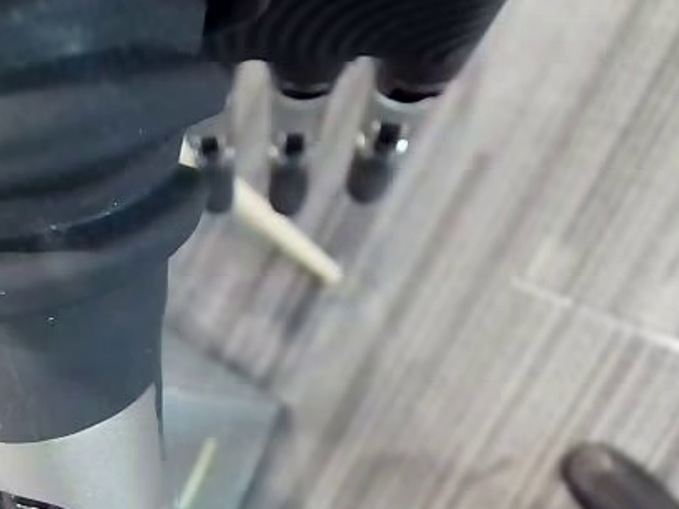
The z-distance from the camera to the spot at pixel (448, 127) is 673 millimetres.
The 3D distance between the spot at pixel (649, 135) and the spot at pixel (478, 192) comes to 173 millimetres.
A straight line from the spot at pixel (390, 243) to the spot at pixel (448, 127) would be 165 millimetres long.
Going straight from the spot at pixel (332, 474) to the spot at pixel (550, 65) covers 560 millimetres.
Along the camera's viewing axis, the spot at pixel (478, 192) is 637 millimetres out.
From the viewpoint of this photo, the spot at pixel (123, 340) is 58 millimetres away.
